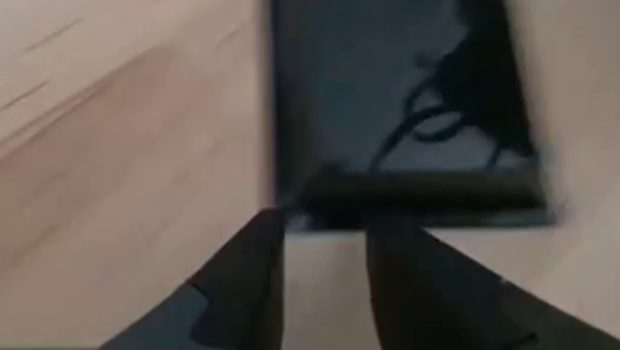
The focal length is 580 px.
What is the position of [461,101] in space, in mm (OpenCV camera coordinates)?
(33, -16, 130)

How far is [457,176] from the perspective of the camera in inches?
4.91

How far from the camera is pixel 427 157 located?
12.5cm

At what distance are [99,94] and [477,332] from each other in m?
0.092

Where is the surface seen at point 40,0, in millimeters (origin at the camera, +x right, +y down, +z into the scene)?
(-61, -40, 126)

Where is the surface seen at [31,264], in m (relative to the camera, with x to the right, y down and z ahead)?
(-0.054, 0.017, 0.110)

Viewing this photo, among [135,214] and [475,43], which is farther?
[475,43]

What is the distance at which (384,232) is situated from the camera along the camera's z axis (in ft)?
0.312

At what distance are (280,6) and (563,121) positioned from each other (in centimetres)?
7.0

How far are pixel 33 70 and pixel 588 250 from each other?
0.125 meters

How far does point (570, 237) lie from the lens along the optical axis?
0.417ft

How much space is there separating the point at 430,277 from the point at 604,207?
0.235 ft

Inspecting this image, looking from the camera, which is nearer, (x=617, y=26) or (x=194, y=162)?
(x=194, y=162)

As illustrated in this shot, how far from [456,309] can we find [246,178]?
0.062 m

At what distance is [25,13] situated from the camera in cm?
12.5

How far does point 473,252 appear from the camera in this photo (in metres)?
0.122

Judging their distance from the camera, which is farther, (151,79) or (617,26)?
(617,26)

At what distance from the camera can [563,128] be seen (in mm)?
134

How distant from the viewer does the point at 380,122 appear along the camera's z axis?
0.412 ft

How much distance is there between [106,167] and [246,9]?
0.158 feet

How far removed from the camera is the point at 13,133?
11.7cm
